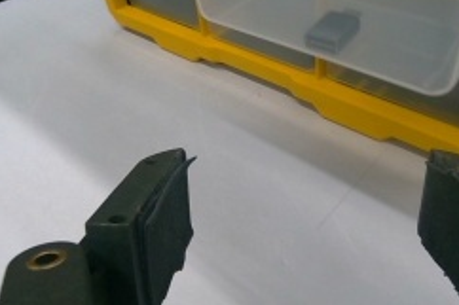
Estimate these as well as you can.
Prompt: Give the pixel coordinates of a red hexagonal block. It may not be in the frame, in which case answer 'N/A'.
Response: N/A

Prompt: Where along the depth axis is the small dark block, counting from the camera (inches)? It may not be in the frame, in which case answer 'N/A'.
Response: 5.8 inches

